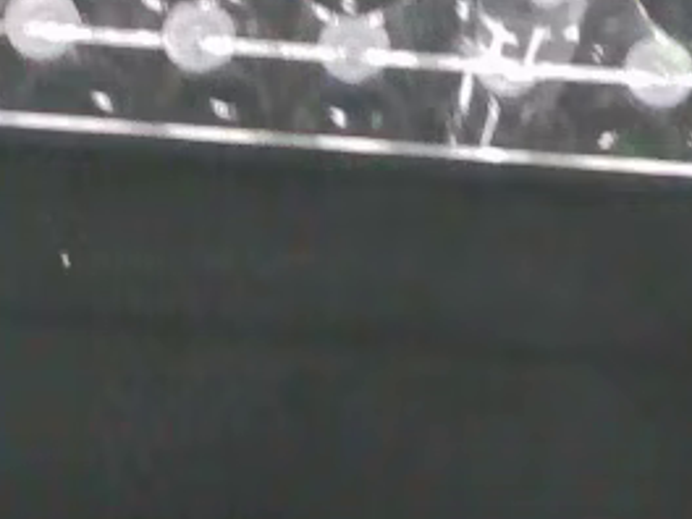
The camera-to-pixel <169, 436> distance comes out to 23.4 cm.
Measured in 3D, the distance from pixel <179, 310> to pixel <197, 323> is 0.3 cm.
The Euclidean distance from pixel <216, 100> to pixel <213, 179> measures 1.3 cm.
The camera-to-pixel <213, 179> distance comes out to 24.7 cm.
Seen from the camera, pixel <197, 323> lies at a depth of 23.9 cm.
